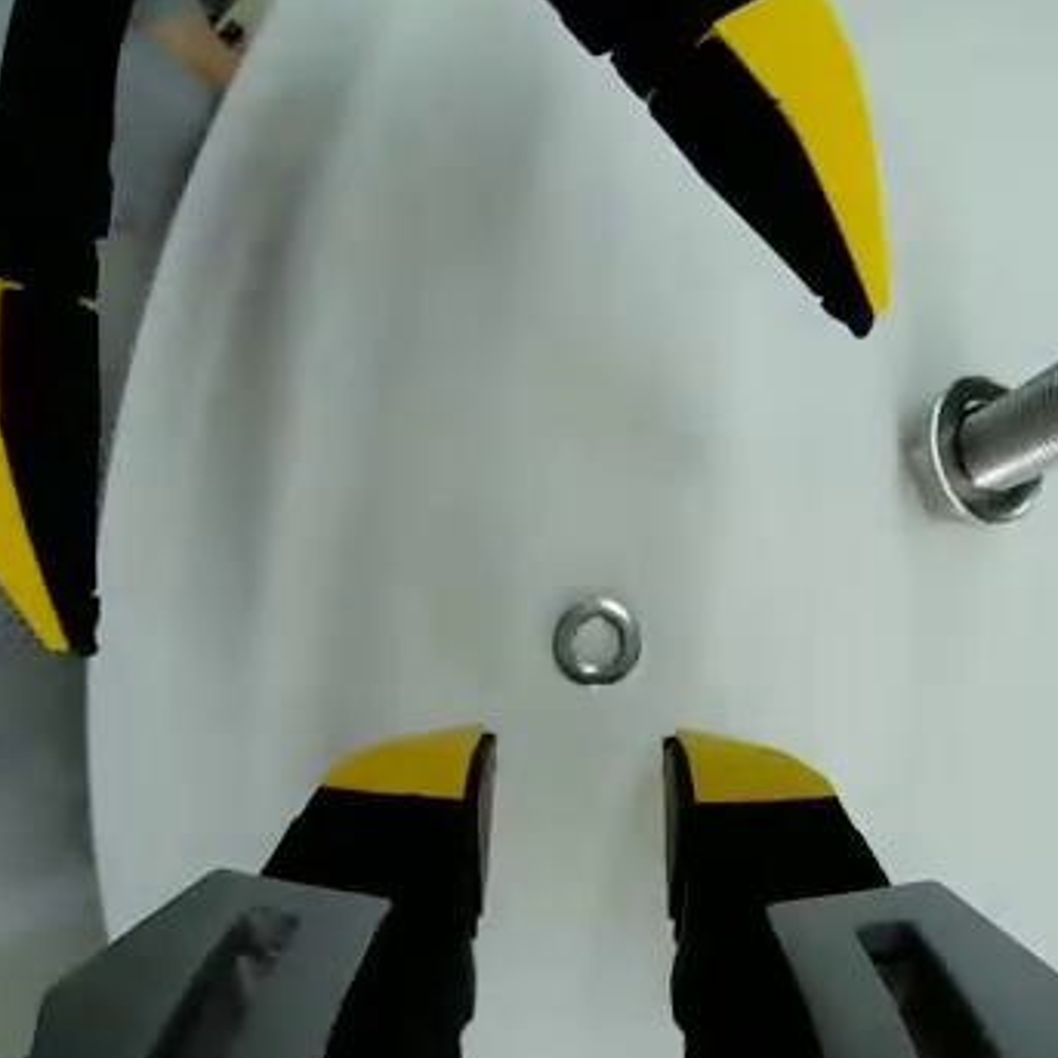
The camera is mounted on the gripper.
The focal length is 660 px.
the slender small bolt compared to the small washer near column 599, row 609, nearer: The slender small bolt.
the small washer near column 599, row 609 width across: 1.9 cm.
